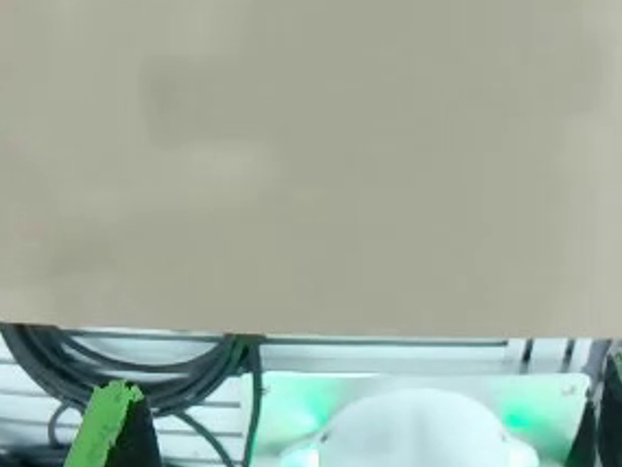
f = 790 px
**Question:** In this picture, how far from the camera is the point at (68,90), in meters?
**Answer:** 0.275 meters

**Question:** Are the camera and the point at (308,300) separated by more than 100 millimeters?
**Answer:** yep

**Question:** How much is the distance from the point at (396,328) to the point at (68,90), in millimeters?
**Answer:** 162 millimeters

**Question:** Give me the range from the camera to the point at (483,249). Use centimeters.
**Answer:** 30.6 centimeters

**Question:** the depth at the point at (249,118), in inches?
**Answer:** 11.0 inches

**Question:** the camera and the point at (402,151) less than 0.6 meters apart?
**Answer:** yep

